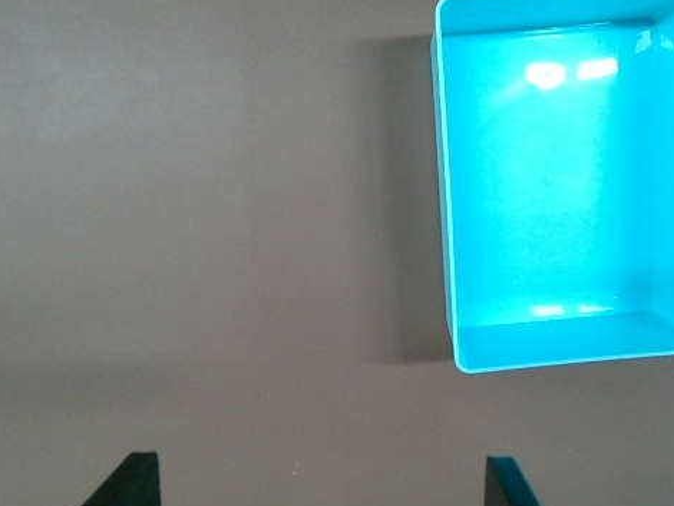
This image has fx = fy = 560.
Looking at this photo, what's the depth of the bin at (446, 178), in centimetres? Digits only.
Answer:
48.9
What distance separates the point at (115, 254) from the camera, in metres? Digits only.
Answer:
0.587
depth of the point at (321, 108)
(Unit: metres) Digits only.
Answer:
0.554
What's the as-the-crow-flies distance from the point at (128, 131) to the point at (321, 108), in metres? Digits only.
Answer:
0.194
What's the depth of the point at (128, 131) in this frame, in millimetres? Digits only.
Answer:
564
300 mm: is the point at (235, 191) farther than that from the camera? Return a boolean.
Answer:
True
